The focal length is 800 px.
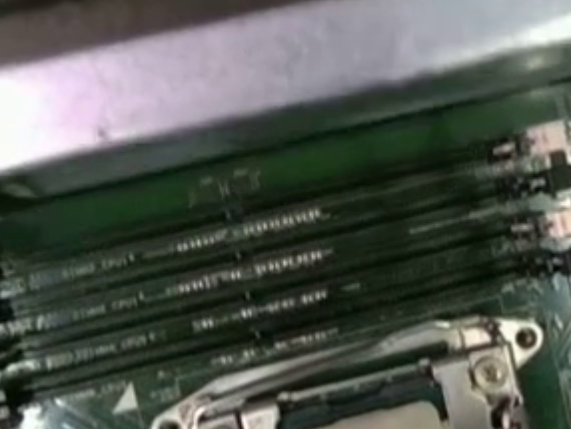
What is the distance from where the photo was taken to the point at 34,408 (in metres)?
0.202

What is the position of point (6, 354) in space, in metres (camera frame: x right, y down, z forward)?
(-0.066, 0.033, 0.196)

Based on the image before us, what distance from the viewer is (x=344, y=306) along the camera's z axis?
201mm

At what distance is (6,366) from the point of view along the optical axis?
0.197 meters

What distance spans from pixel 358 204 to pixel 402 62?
5.80 inches

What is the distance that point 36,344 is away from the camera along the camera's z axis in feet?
0.656

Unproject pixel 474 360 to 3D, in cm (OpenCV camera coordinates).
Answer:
(4.8, 3.7, 19.7)

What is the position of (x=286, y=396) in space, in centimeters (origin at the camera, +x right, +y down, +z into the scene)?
(0.1, 4.5, 19.9)

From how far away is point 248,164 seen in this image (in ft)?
0.660

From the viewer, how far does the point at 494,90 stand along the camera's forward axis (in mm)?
199

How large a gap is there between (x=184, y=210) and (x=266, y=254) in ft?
0.076

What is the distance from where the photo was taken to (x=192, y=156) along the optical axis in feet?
0.663

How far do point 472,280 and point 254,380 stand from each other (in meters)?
0.061

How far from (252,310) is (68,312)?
0.147ft

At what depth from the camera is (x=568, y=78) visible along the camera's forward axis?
0.201m

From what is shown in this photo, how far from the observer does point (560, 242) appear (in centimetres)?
20.0

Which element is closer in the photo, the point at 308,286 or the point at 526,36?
the point at 526,36

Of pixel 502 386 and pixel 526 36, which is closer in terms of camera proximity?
pixel 526 36

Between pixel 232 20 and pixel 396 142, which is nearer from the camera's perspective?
pixel 232 20
